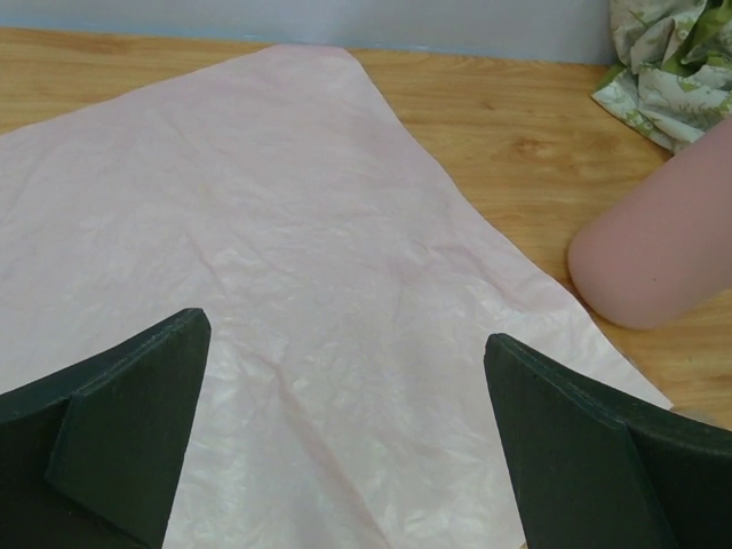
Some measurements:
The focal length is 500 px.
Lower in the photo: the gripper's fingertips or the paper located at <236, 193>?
the gripper's fingertips
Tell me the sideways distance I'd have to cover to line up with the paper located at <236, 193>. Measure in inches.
4.3 in left
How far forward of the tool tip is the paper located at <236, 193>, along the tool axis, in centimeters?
28.6 cm
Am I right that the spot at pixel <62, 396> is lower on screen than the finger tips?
yes
